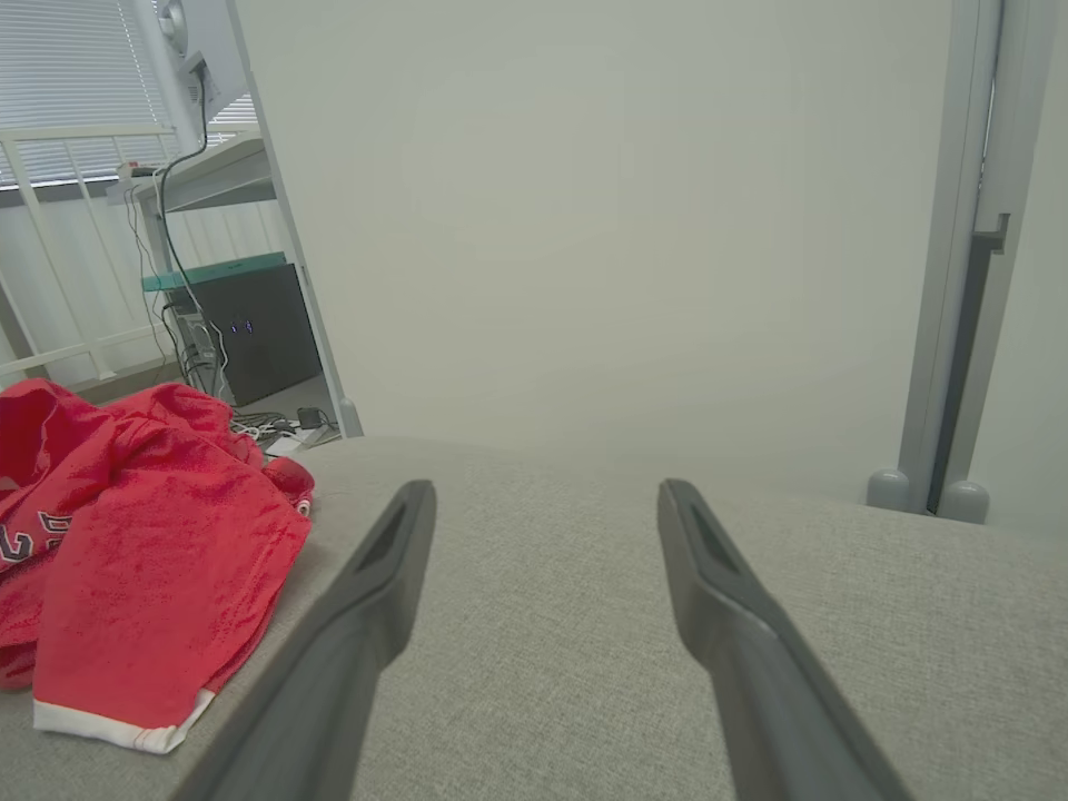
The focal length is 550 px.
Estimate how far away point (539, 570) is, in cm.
29.9
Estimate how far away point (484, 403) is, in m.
0.90
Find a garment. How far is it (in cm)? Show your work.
Pixel: (114, 534)
Opposite edges: (34, 704), (186, 386)
Size in pixels = sqrt((186 - 34)^2 + (704 - 386)^2) = 352 px
Actual size: about 17.7 cm
Distance = focal length * actual size / size in pixels = 550 * 17.7 / 352 = 27.7 cm
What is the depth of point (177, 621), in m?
0.27
